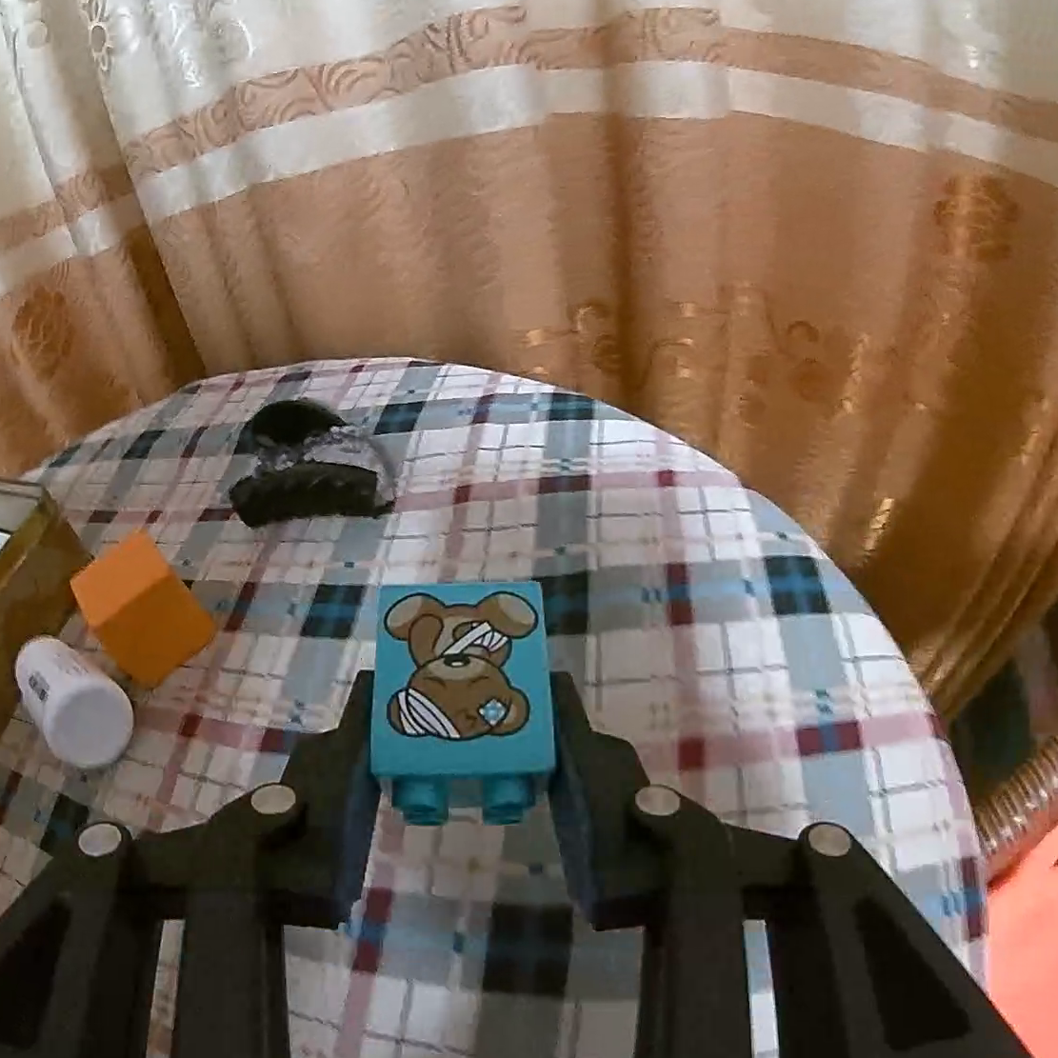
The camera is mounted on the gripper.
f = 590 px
If the image were flipped left-to-right, on which side of the orange block @ (137, 605) would the teal toy brick @ (460, 678) be, right or left?
Answer:
left
To touch the teal toy brick @ (460, 678), would the camera have to travel farther than the orange block @ (137, 605) is from it?
Answer:
no
Would shifting the teal toy brick @ (460, 678) to the right, in the camera's view, reduce its clearance from the orange block @ (137, 605)?
Answer:
no
Is the sign of range_to(the orange block @ (137, 605)) minus range_to(the teal toy brick @ (460, 678)) negative or positive?
Answer:
positive
